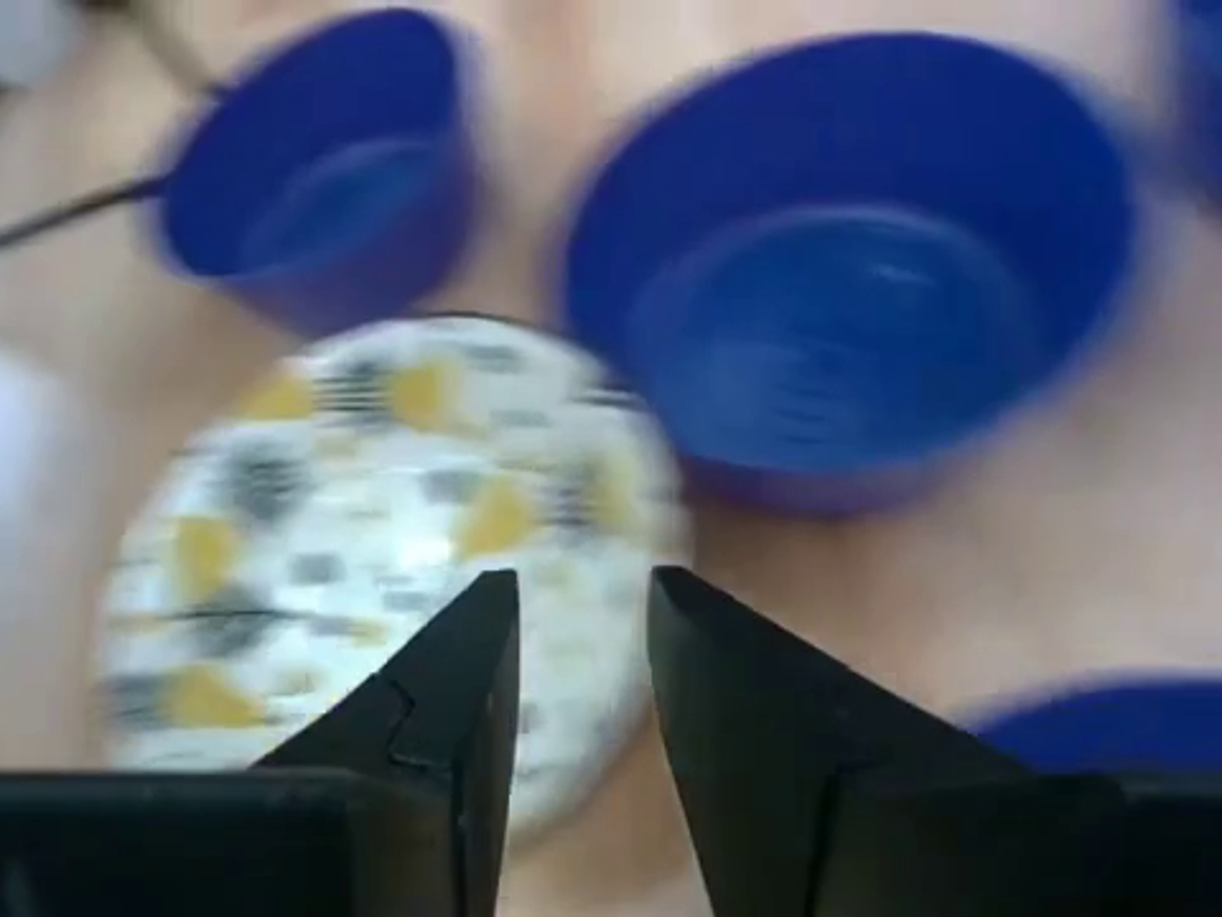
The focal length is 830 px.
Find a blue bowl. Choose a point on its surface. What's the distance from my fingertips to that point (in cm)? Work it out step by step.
Where the fingertips would meet: pixel (591, 611), depth ≈ 11.0 cm
Blue bowl: pixel (851, 243), depth ≈ 22.8 cm
Forward = object depth - fingertip depth = 22.8 - 11.0 = 11.8 cm
Right of the fingertips ≈ 8.3 cm
Down from the fingertips ≈ -8.1 cm
Distance = √(forward² + right² + down²) = √(11.8² + 8.3² + (-8.1)²) = 16.5 cm
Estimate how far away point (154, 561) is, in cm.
18.9
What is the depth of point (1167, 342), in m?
0.19
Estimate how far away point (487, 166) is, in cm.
30.5
